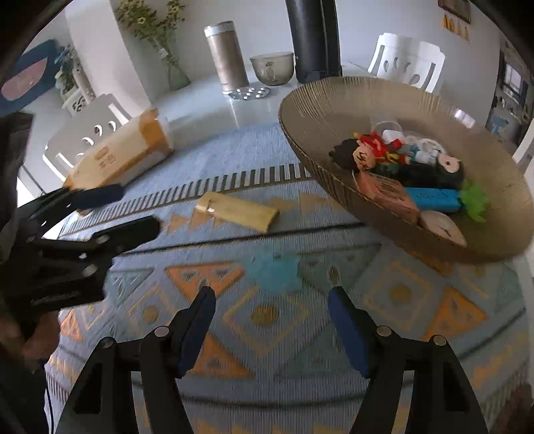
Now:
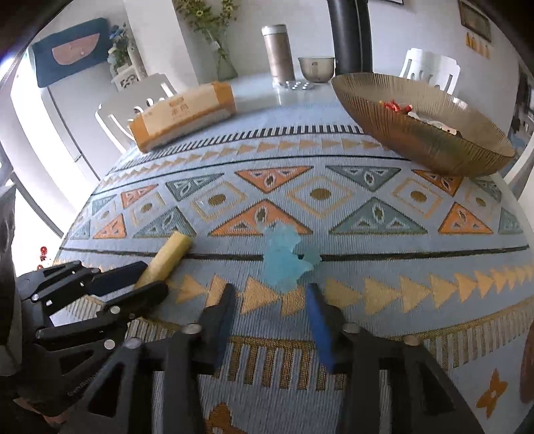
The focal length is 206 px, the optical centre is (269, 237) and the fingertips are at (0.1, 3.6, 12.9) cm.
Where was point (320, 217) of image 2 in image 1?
[264, 354]
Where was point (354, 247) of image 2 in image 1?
[305, 395]
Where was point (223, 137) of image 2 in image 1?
[155, 196]
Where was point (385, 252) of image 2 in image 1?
[343, 396]
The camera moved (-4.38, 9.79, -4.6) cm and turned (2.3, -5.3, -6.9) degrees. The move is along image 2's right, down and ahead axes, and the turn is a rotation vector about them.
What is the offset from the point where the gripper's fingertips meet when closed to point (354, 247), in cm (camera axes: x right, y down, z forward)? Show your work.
Same point in image 1: (305, 395)
Lens distortion: too large to triangulate
Estimated depth ~ 14.1 cm
Right of the camera ~ 6.2 cm
Down from the camera ~ 0.8 cm
Offset = (right, down, depth) - fingertips = (6.2, 0.8, 14.1) - (0.1, 3.6, 12.9) = (6.1, -2.8, 1.2) cm
Would the fingertips close on that exact spot? no
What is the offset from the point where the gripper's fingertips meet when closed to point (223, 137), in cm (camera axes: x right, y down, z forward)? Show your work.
Same point in image 1: (155, 196)
Lens distortion: too large to triangulate
Estimated depth ~ 28.8 cm
Right of the camera ~ -7.2 cm
Down from the camera ~ -15.5 cm
Offset = (right, down, depth) - fingertips = (-7.2, -15.5, 28.8) - (0.1, 3.6, 12.9) = (-7.3, -19.1, 15.9) cm
Would the fingertips close on that exact spot? no
